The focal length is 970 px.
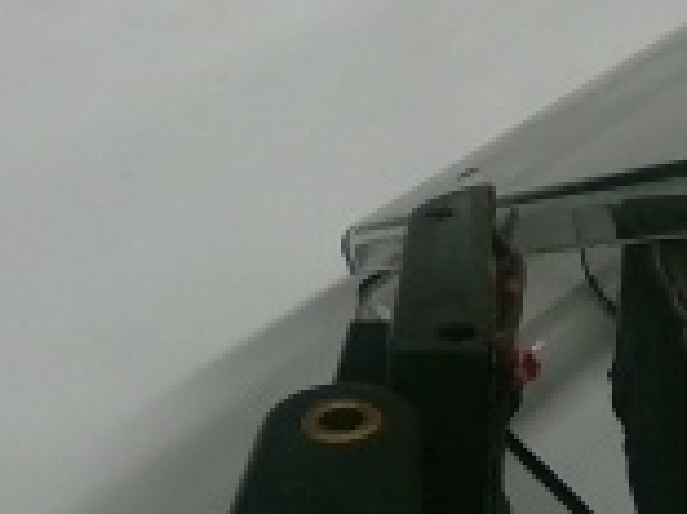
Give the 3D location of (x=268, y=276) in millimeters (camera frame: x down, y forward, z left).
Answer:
(4, 194, 14)

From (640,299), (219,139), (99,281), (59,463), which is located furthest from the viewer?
(219,139)

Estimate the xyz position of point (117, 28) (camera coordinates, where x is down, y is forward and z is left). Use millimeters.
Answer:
(-53, 232, 52)

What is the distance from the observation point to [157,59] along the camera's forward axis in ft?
0.746

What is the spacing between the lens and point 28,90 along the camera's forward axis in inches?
8.60

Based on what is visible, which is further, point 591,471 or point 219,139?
point 219,139

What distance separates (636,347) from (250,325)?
4.13 inches

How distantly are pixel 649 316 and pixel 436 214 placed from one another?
1.16 inches

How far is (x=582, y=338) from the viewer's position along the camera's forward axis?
18.7 centimetres

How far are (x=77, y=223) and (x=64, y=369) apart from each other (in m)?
0.033

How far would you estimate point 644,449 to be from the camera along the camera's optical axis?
89 millimetres

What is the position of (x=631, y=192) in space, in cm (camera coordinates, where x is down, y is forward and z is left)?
(-0.7, 9.5, -2.9)

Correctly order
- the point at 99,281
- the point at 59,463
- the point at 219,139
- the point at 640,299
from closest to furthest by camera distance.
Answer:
the point at 640,299 → the point at 59,463 → the point at 99,281 → the point at 219,139

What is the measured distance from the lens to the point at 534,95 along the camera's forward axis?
0.230 m

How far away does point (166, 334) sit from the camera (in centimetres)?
18.4

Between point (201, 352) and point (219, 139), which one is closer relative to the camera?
point (201, 352)

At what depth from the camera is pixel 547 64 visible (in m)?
0.238

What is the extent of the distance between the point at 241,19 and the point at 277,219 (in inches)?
2.46

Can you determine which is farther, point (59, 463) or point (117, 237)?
point (117, 237)

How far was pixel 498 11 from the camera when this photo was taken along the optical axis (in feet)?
0.815

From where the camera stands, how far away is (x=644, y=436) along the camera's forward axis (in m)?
0.089

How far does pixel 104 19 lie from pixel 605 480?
155 millimetres

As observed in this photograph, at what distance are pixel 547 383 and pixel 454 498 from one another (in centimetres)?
10.6
